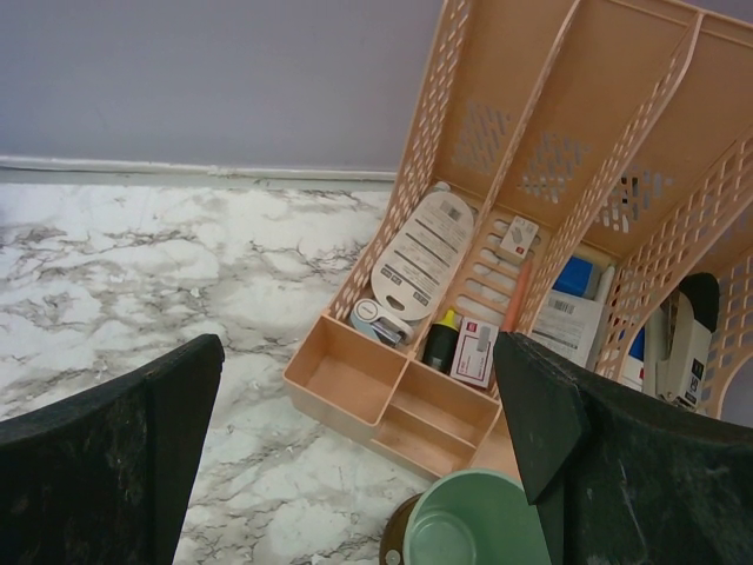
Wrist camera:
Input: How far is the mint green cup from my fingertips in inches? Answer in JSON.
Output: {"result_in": 10.4}
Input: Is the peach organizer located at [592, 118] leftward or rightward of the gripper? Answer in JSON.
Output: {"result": "right"}
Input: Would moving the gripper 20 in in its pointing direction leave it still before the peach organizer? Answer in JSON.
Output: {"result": false}
